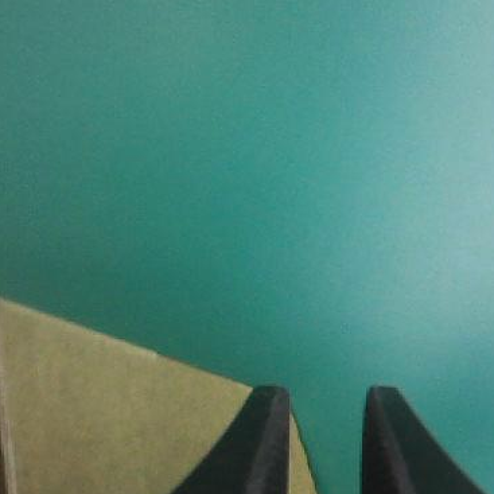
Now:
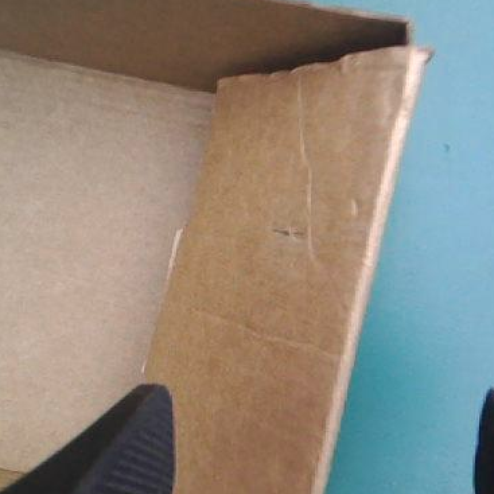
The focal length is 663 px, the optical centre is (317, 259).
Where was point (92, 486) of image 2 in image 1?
on the gripper
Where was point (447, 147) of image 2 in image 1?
out of view
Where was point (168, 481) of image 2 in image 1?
on the gripper
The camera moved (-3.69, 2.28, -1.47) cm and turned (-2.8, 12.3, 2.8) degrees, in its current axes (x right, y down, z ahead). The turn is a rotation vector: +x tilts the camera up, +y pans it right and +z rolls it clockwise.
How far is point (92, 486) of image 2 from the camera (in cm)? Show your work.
In image 1: it moves with the camera, so can't triangulate
Depth by eye ≈ 8.4 cm
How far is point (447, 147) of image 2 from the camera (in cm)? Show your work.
In image 1: out of view, so can't triangulate
Depth by eye ≈ 28.2 cm
